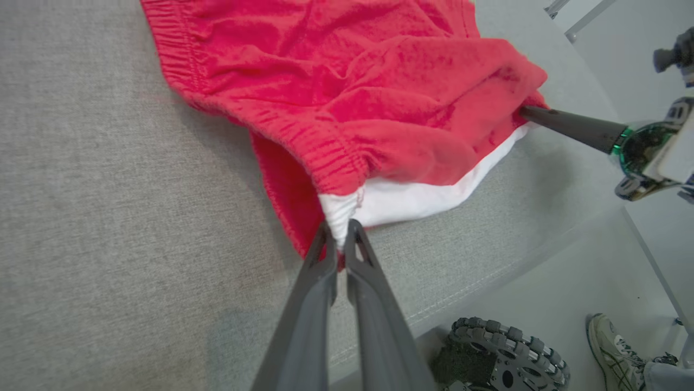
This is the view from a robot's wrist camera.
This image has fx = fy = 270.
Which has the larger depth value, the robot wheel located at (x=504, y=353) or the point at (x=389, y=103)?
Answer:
The robot wheel located at (x=504, y=353).
